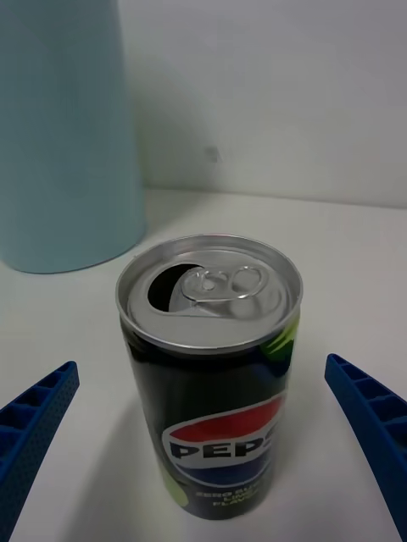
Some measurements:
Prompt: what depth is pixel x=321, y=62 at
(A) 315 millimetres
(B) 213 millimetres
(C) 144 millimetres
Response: (A)

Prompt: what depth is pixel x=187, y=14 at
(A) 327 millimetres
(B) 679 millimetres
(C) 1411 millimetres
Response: (A)

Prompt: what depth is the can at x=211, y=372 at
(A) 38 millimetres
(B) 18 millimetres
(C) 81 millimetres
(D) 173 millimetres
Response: (C)

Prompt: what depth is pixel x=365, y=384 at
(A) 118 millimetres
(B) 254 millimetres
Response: (A)

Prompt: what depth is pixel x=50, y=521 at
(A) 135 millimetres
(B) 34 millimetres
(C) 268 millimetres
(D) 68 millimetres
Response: (A)

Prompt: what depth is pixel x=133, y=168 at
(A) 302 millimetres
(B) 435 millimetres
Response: (A)

